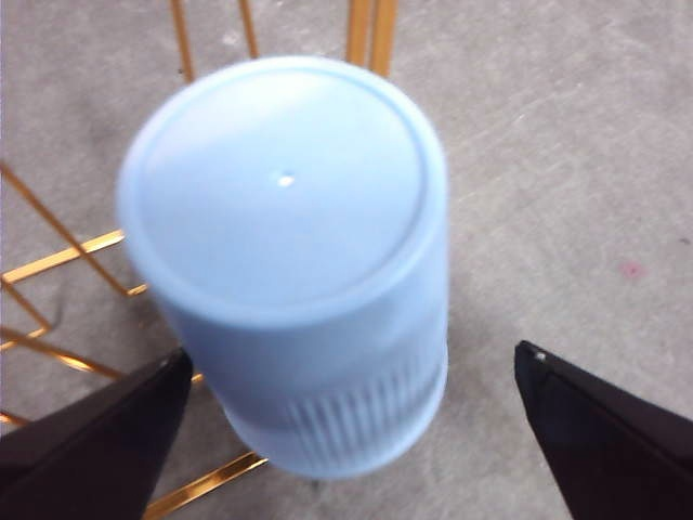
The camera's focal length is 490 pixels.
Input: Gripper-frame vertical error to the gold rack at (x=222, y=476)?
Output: down: 7.7 centimeters
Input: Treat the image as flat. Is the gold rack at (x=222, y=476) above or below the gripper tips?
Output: below
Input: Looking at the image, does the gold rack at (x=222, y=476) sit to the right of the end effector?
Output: no
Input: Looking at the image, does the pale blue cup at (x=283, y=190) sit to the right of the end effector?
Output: no
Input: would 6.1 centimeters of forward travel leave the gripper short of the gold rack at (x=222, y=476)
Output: no
